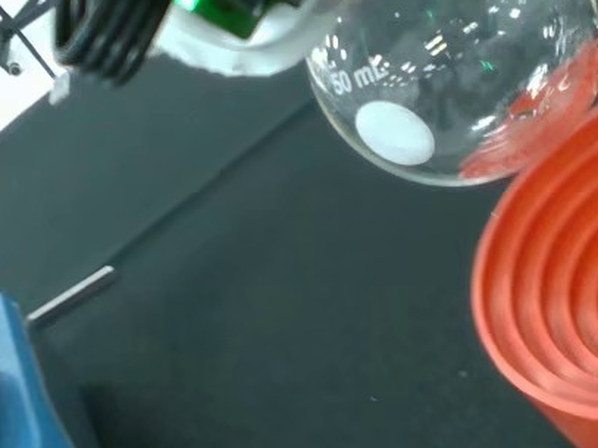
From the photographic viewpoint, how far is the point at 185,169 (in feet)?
1.583

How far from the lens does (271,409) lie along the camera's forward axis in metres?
0.312

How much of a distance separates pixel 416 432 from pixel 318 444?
38 millimetres

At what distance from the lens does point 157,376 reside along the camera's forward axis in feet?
1.212

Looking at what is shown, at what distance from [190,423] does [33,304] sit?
19.1 cm

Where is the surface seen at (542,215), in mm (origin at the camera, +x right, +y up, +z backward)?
(60, 2, -221)

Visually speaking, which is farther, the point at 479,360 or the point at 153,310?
the point at 153,310

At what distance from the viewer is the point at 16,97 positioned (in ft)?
10.700

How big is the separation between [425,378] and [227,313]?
4.56 inches

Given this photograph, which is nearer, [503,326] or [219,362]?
[503,326]

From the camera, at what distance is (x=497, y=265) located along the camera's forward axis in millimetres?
218

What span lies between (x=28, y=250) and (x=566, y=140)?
1.327ft

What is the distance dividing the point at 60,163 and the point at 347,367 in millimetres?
371

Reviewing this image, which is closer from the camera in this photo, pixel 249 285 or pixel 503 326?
pixel 503 326

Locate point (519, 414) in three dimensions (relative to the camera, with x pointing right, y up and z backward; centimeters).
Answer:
(6.1, -5.3, -24.5)

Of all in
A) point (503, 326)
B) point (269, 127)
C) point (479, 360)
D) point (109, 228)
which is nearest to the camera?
point (503, 326)

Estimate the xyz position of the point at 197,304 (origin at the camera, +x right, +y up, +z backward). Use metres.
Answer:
(-0.044, -0.035, -0.386)

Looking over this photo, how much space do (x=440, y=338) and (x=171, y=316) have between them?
15.1cm

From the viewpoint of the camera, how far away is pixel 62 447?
0.292 meters

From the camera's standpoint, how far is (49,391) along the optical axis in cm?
32.5

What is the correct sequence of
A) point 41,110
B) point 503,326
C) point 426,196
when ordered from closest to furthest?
point 503,326
point 426,196
point 41,110

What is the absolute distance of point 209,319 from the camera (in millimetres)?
373

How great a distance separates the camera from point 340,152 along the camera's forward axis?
0.394 meters
